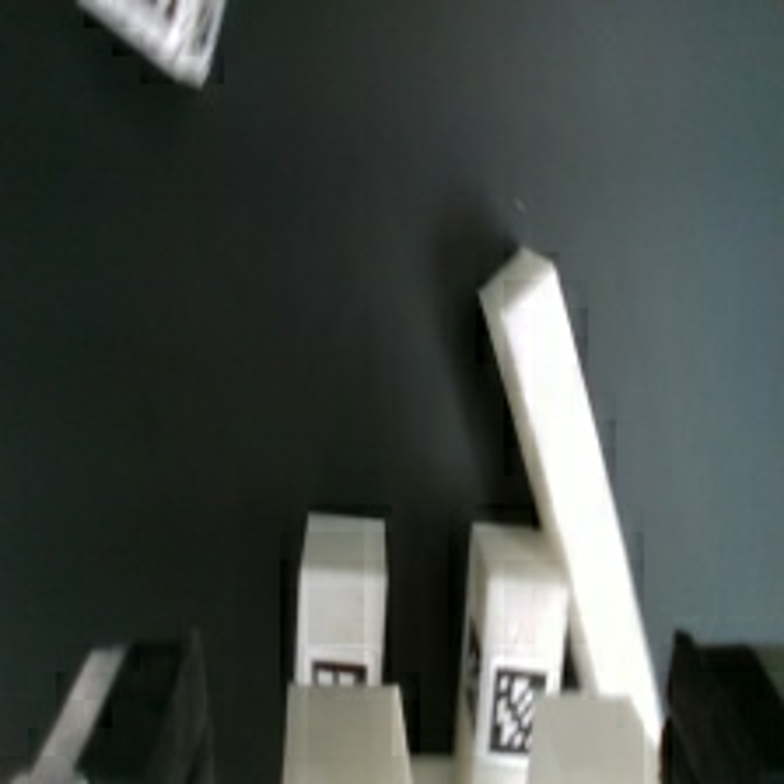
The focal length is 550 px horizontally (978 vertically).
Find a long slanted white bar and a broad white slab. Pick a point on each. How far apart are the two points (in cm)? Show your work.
Long slanted white bar: at (523, 306), depth ~ 18.9 cm
Broad white slab: at (341, 617), depth ~ 19.7 cm
Offset in the image plane ~ 8.8 cm
Depth offset = 19.7 - 18.9 = 0.8 cm
Straight-line distance = sqrt(offset in the image plane**2 + depth offset**2) = sqrt(8.8**2 + 0.8**2) = 8.8 cm
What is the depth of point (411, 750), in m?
0.241
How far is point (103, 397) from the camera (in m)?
0.205
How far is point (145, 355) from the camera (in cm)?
20.5
